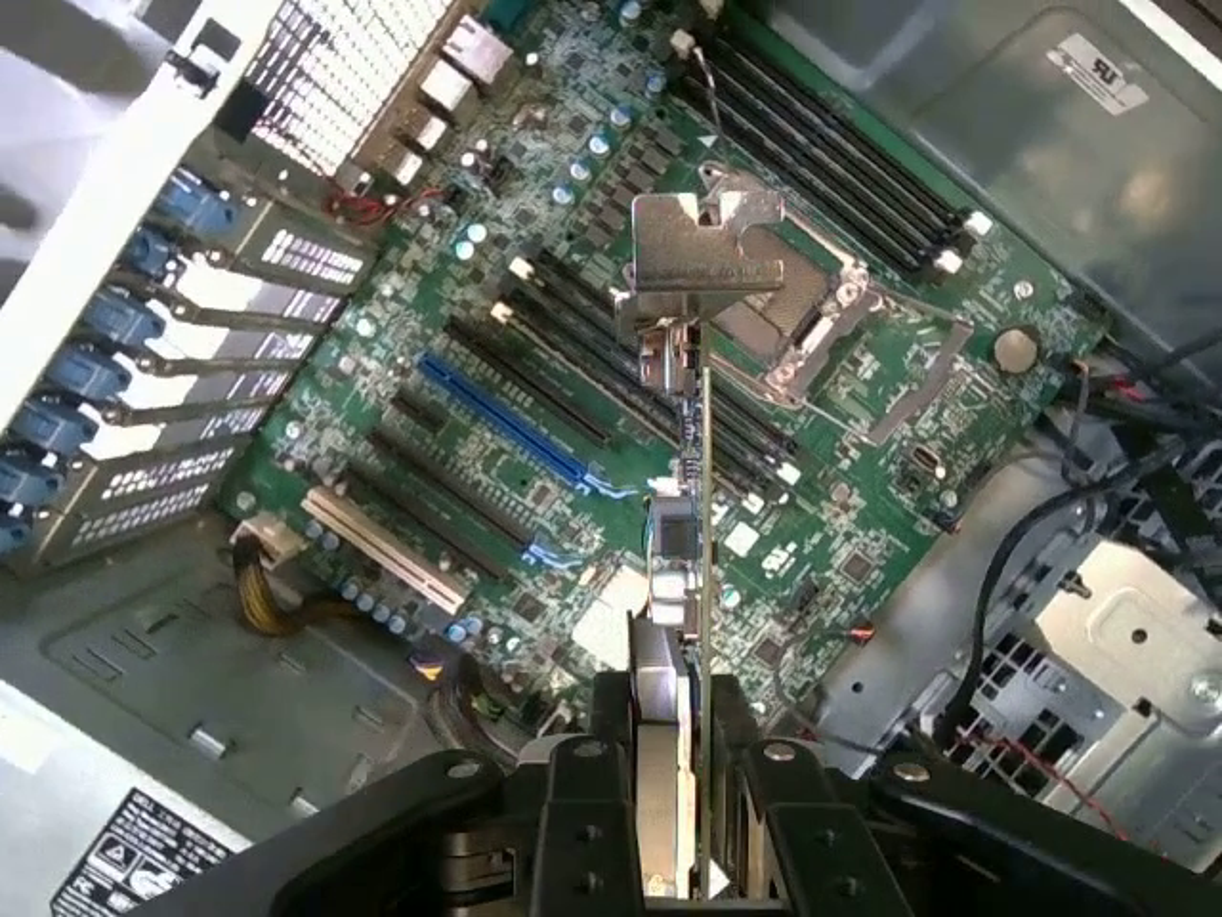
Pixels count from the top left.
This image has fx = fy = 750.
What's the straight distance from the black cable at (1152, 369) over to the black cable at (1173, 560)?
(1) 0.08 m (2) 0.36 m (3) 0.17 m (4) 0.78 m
1
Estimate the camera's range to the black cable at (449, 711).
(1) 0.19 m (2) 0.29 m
2
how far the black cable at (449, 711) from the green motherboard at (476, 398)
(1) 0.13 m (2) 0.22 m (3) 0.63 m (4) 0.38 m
1
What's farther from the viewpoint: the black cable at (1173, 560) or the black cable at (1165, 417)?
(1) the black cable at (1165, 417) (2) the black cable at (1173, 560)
1
